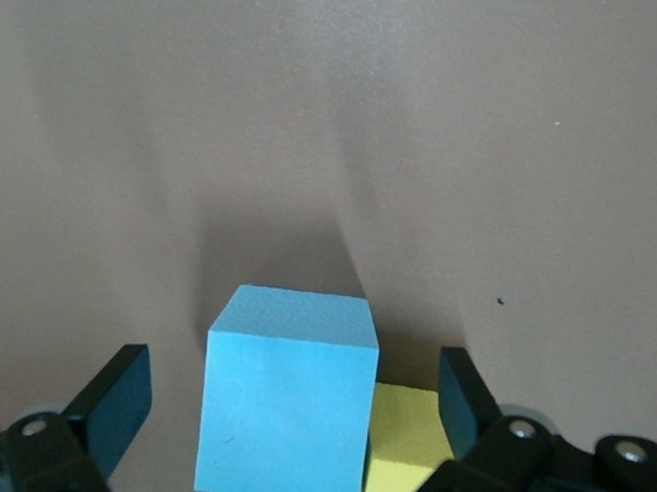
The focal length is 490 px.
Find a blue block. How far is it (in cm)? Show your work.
Position in the image: (290, 390)
Edges: (204, 386), (372, 401)
Span in pixels = √((372 − 204)² + (401 − 386)²) = 169 px
Actual span ≈ 5.8 cm
Depth = focal length × actual span ÷ span in pixels = 490 × 5.8 ÷ 169 = 16.8 cm
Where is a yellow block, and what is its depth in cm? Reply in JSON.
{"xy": [406, 448], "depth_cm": 18.6}
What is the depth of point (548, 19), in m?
0.215
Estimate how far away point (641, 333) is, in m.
0.228
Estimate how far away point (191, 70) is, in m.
0.218
